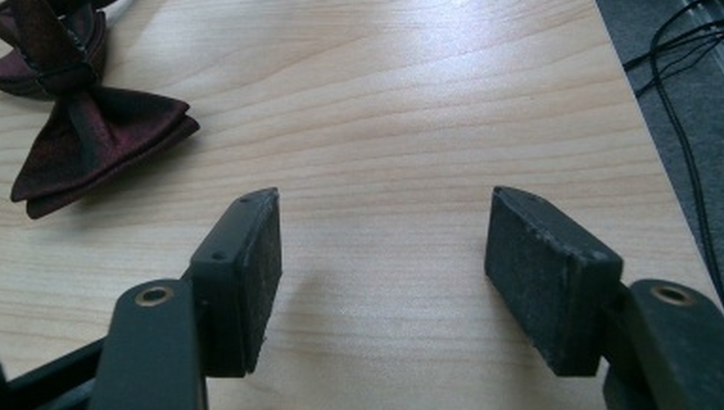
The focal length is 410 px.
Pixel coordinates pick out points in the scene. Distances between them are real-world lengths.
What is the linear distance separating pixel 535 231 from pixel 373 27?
124 millimetres

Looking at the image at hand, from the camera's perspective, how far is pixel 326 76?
6.18 inches

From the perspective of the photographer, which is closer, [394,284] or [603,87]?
[394,284]

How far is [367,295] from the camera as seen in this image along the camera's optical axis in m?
0.11

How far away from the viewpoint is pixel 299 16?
7.08 inches

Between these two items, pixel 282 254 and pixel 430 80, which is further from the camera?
pixel 430 80

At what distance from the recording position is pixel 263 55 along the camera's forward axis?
16.9cm

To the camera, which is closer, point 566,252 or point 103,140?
point 566,252

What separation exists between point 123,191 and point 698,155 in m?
1.11

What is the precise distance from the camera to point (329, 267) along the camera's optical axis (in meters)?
0.12

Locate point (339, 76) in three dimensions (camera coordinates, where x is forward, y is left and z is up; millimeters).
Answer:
(156, 9, 49)

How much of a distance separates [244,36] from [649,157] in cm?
15.9

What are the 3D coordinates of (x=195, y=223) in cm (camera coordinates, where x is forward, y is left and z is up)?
(13.0, 5.3, -0.6)

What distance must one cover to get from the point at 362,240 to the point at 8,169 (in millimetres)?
147

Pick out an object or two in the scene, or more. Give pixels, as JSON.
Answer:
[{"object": "bow tie", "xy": [74, 114]}]

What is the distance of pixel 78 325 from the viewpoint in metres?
0.12

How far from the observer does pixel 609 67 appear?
13.8cm

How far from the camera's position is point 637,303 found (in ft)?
0.21
